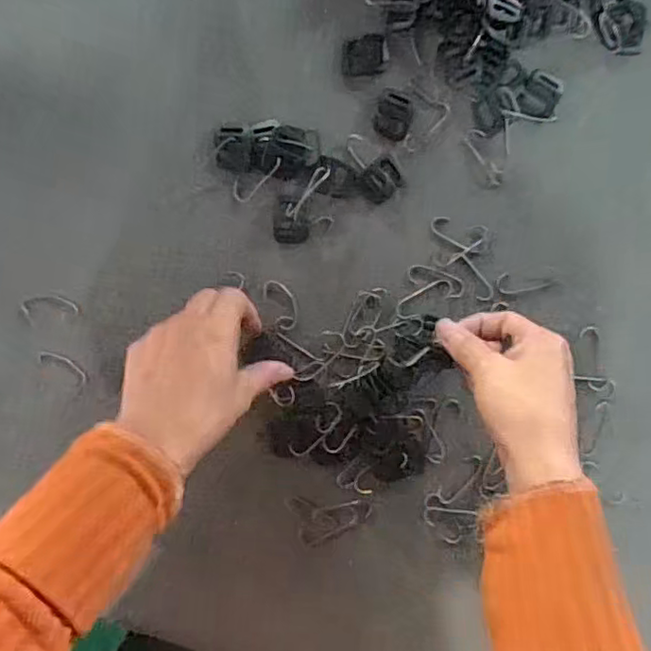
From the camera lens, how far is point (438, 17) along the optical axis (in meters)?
0.410

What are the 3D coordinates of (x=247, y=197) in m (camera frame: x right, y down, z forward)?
(-0.055, -0.089, 0.420)

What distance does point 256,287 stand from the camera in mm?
424

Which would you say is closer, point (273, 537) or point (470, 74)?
point (470, 74)

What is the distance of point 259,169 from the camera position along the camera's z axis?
418 mm

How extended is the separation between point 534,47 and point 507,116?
4.9cm

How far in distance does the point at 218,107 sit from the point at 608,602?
369 millimetres

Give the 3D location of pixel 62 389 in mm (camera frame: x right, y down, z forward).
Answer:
(-184, 45, 425)

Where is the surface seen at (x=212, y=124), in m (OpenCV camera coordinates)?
(-0.078, -0.138, 0.414)

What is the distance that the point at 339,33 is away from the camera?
41.4cm

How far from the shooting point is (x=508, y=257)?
43.5 centimetres

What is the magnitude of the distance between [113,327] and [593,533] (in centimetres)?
32.2

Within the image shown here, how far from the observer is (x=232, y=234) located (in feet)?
1.383

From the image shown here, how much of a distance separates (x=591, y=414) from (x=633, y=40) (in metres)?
0.269

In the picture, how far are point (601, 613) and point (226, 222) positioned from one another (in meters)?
0.317

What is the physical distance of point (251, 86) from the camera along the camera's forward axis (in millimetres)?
414

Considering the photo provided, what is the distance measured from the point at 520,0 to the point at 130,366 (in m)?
0.354

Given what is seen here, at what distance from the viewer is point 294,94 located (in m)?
0.417

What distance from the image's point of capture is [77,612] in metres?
0.273

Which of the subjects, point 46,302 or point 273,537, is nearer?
point 46,302

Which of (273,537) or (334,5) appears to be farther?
(273,537)
